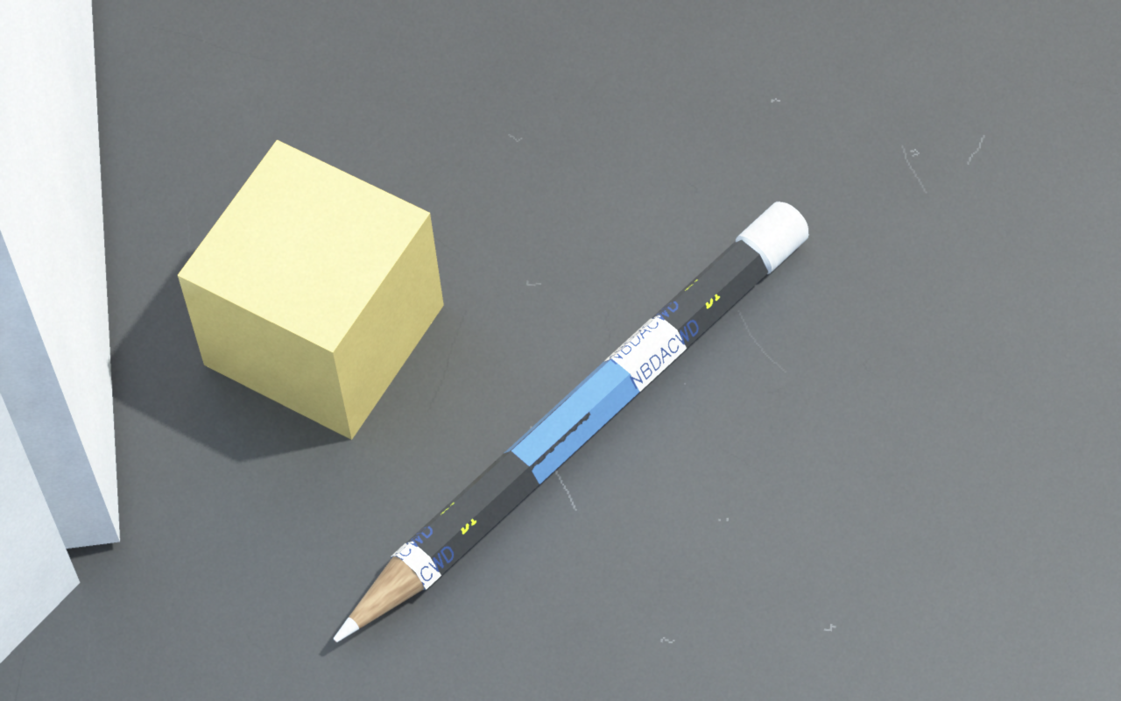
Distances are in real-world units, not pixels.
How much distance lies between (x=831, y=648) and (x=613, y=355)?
3.12 inches

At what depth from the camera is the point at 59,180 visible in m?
0.613

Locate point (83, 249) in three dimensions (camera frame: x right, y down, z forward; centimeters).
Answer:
(-10.0, -2.1, 63.8)

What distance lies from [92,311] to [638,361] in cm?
11.6

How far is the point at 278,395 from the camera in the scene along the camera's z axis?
0.653 metres

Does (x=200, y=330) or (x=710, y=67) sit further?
(x=710, y=67)

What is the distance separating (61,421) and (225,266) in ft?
0.185

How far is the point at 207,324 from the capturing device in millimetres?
642

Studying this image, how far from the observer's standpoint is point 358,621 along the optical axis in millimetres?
622

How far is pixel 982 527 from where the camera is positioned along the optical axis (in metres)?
0.634

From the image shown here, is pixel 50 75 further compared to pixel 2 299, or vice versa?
pixel 50 75

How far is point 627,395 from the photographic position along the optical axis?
646 mm

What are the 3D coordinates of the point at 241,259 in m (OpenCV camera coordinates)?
(-0.066, -0.019, 0.629)

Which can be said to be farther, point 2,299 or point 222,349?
point 222,349

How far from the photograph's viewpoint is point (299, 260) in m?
0.629

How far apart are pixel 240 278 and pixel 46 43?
62mm

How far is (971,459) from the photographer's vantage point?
642 mm
